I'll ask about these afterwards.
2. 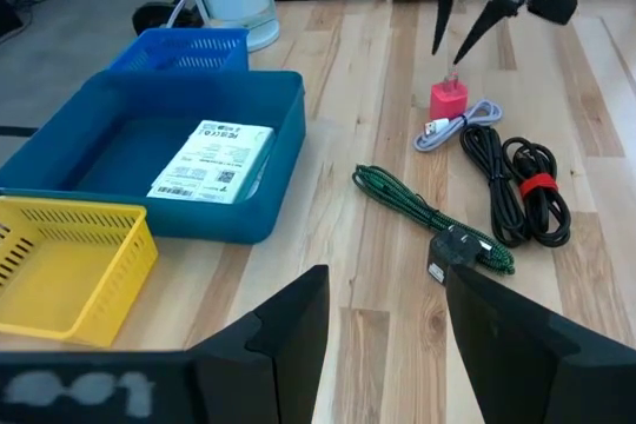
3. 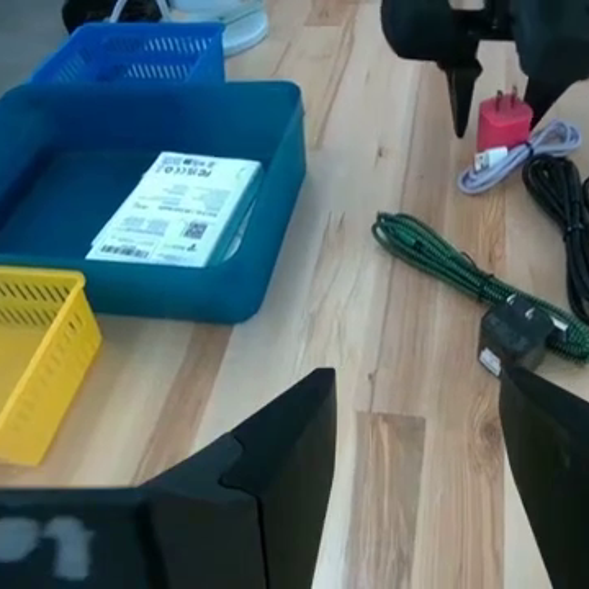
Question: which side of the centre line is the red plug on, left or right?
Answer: right

